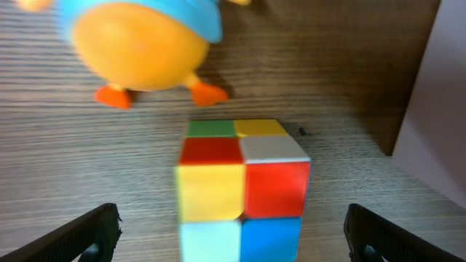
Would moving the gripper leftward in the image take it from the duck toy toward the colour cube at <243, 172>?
no

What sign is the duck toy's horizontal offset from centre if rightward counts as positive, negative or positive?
negative

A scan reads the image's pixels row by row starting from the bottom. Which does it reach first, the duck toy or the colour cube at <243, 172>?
the colour cube

